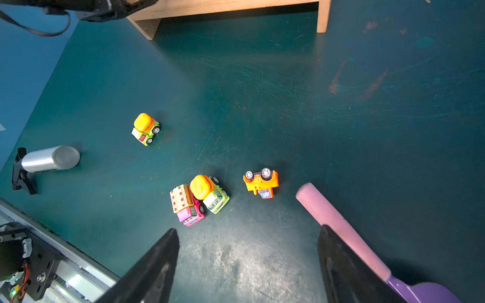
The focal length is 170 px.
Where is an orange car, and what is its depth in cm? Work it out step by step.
Pixel: (261, 181)
Opposite edges: (246, 185), (278, 182)
Apparent size = sqrt((278 - 246)**2 + (185 - 182)**2) = 32 px
Actual size ~ 4.2 cm
Distance = focal length * actual size / apparent size = 170 * 4.2 / 32 = 22.3 cm
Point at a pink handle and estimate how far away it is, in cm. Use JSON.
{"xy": [310, 198], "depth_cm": 19.5}
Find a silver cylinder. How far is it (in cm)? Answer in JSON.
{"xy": [58, 158], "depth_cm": 33.9}
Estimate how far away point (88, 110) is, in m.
0.418
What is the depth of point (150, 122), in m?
0.302
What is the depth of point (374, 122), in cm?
21.8
